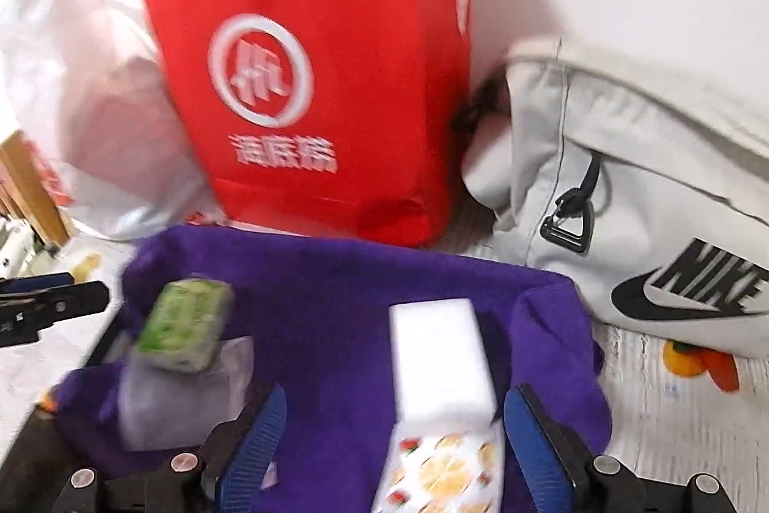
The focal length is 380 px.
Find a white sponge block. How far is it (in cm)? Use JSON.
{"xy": [438, 362], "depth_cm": 20.3}
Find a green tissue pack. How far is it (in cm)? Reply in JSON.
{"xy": [183, 322], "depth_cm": 24.0}
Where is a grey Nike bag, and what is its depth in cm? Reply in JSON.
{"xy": [664, 221], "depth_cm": 17.7}
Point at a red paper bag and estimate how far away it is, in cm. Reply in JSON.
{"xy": [314, 77], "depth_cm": 20.3}
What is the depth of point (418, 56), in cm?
17.8
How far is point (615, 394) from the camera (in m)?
0.217
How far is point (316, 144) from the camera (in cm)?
24.4
